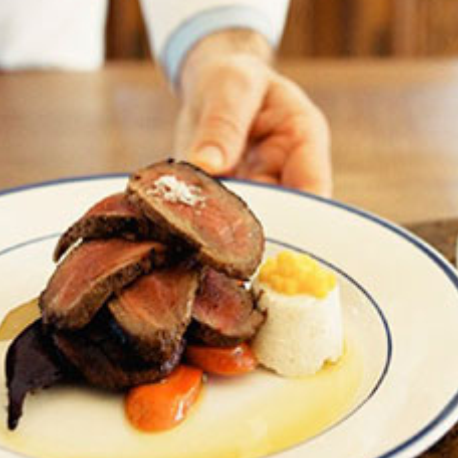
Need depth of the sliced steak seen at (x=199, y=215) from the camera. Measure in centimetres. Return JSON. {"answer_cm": 72.2}
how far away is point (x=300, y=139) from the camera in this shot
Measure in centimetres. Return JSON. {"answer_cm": 95.1}
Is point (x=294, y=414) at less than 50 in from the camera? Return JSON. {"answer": true}
